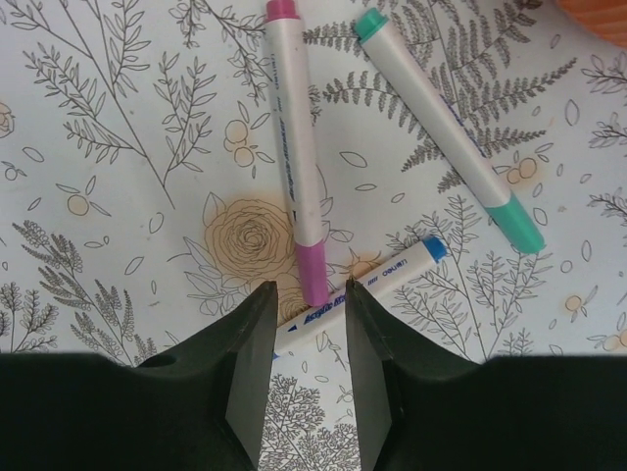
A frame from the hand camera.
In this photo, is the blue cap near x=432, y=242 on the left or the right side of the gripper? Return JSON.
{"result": "right"}

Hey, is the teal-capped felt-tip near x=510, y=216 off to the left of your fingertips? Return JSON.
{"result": false}

